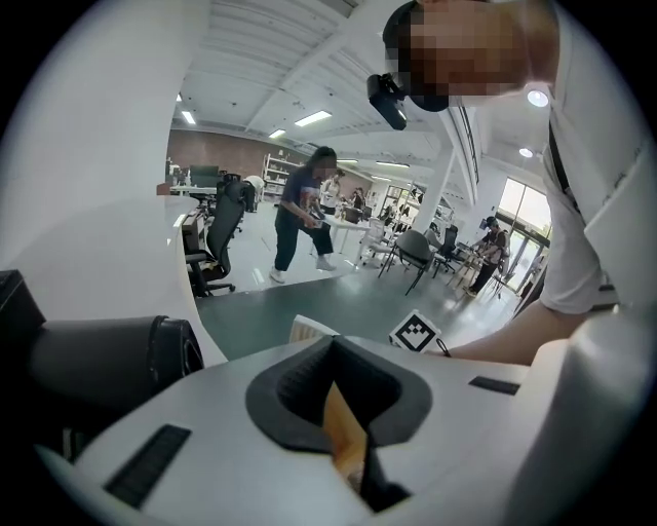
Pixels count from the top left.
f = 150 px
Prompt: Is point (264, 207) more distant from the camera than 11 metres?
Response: Nope.

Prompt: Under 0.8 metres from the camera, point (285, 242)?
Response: Nope.

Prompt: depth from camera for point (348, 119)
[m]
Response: 2.68

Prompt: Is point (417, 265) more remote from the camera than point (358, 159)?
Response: Nope.

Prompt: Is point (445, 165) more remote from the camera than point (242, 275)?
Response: Yep.

